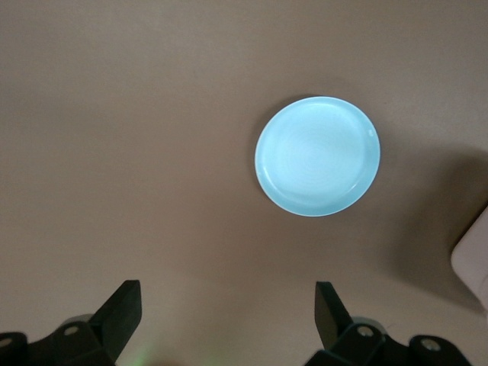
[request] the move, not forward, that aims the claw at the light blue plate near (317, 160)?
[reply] Move 120 mm right and 76 mm up to align with the light blue plate.
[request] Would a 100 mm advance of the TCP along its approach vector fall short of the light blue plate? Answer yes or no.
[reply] yes
